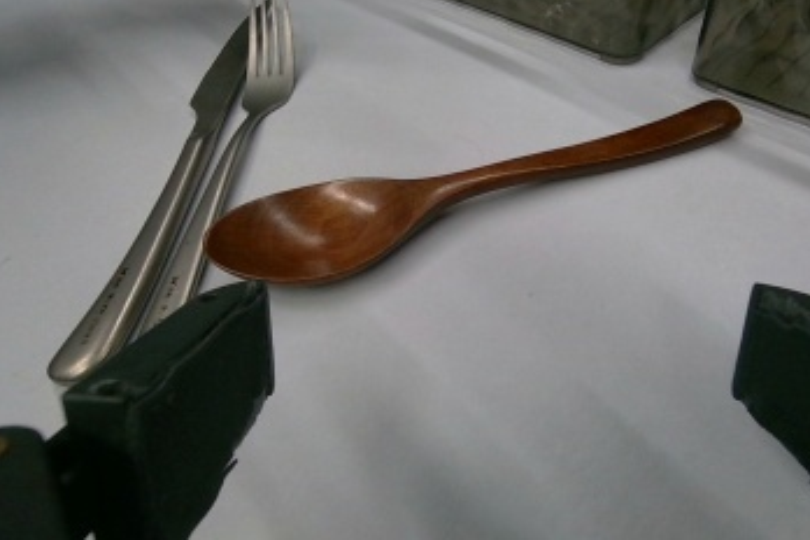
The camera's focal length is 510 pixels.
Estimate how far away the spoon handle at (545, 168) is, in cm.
17.3
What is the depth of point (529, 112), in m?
0.196
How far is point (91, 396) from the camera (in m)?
0.052
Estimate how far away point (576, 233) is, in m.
0.157
